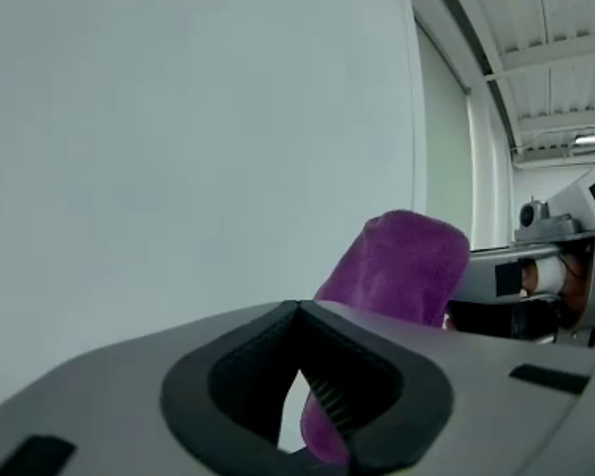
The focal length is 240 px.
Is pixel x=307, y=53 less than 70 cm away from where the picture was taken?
yes
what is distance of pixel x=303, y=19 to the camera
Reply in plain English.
The camera is 35.8 cm from pixel x=303, y=19.
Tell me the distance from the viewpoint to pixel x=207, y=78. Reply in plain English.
I'd say 27.1 cm.
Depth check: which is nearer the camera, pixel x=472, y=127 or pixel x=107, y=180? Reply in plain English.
Pixel x=107, y=180, it seems.
